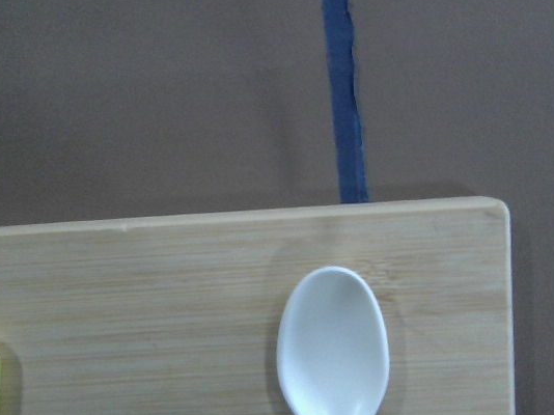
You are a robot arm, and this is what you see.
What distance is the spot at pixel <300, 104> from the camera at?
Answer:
It's roughly 16.3 cm from the lens.
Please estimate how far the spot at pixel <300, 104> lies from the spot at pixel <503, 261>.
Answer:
That's roughly 8.2 cm.
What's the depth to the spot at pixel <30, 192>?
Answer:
Its depth is about 16.7 cm.
